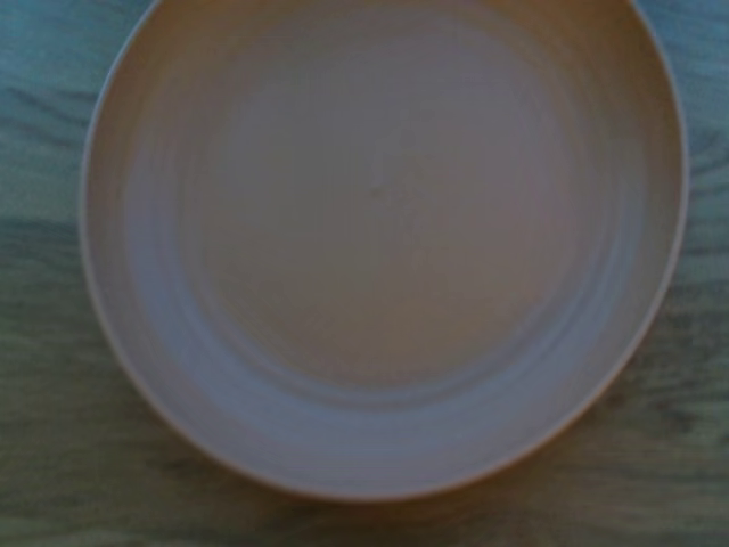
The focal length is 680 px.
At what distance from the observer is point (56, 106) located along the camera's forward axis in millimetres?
281

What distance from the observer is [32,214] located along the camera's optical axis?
27.1 cm

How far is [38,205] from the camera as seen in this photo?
27.2cm

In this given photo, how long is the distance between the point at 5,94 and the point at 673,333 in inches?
10.89

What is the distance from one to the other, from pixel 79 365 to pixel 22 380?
2.2 centimetres

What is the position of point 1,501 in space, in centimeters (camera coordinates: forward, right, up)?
(24.6, -13.3, -8.0)

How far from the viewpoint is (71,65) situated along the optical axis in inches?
11.20

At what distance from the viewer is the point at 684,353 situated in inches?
9.29

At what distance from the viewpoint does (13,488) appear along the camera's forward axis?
24.7cm

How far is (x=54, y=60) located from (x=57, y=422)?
0.484 feet

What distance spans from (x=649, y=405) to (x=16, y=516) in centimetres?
22.5

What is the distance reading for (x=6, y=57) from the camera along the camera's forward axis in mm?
288

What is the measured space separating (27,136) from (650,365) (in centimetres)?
25.4

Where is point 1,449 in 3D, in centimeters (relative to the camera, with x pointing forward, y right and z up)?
(25.0, -13.5, -6.3)

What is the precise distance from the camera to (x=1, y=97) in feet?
0.931

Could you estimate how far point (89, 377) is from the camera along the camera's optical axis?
0.834 ft

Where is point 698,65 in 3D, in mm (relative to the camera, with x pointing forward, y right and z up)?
(258, 122, 80)

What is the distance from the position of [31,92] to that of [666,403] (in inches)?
10.72
